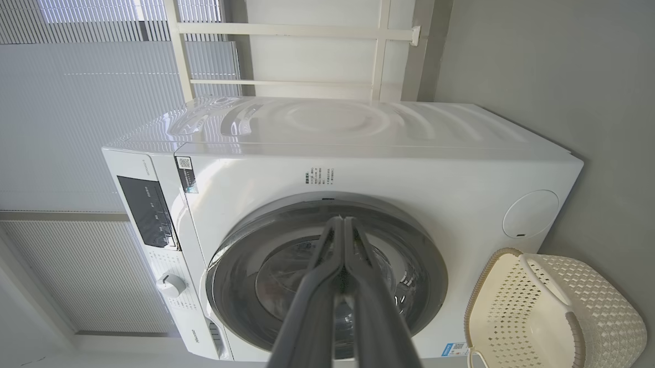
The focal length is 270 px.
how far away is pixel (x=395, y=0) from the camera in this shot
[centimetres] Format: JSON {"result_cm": 104.3}
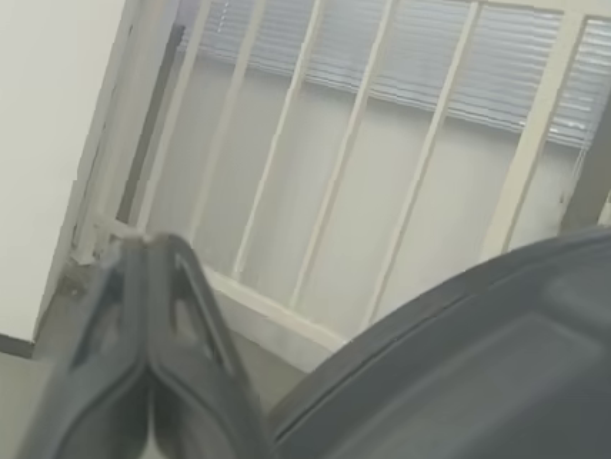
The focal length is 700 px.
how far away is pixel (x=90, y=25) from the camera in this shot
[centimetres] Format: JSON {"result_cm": 124.2}
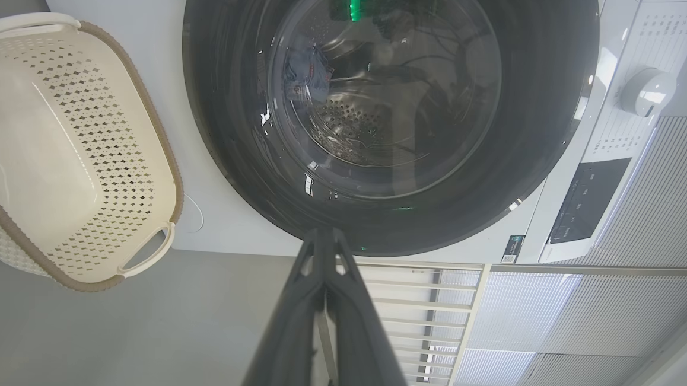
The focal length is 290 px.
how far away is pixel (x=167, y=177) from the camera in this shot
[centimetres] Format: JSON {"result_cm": 43.6}
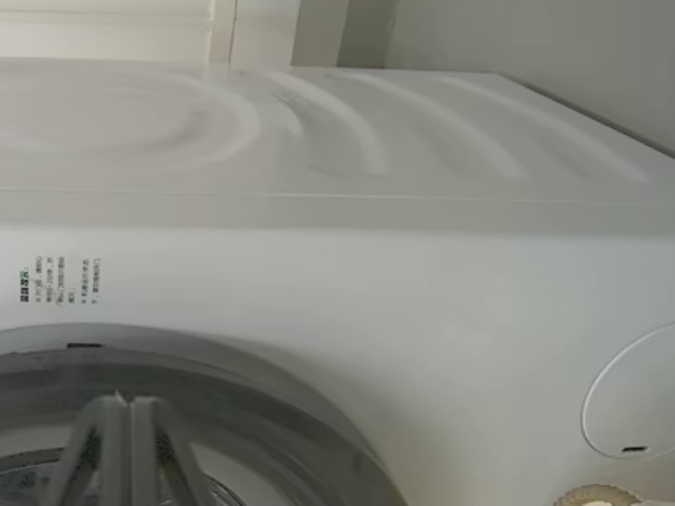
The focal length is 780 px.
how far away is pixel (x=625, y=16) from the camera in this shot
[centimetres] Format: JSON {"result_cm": 70.7}
